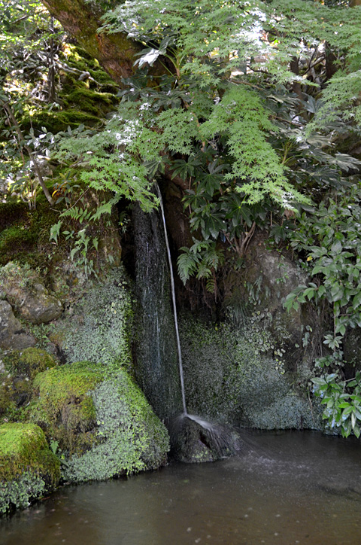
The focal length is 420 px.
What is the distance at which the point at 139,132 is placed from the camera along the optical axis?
4.42m

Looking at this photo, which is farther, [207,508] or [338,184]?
[338,184]

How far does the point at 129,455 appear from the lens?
12.5 feet

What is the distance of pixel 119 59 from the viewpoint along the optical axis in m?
4.82

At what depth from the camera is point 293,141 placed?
4.67 metres

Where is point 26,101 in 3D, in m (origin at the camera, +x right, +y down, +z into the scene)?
(-2.46, -2.74, 6.76)

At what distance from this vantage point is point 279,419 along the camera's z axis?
5.18 metres

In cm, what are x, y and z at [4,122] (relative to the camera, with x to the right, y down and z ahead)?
(-268, -228, 642)

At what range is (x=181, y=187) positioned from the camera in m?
5.46

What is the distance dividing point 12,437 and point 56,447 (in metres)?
0.46

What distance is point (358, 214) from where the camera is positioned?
15.9ft

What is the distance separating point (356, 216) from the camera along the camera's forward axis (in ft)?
15.9

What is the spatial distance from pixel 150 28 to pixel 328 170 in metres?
2.48

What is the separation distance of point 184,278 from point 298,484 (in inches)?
96.3

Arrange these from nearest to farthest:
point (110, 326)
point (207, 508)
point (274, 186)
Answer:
point (207, 508) < point (274, 186) < point (110, 326)

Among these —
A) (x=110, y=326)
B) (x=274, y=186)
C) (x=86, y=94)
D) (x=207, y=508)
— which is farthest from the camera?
(x=86, y=94)

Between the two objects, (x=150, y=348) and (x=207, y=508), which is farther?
(x=150, y=348)

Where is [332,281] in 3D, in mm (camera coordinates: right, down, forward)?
(1650, 102, 4570)

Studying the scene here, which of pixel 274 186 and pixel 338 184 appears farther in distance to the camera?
pixel 338 184

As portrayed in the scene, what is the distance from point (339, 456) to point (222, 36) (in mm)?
4092

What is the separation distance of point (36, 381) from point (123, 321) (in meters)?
1.06

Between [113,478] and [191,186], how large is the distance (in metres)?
3.37

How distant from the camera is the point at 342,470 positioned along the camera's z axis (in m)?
3.88
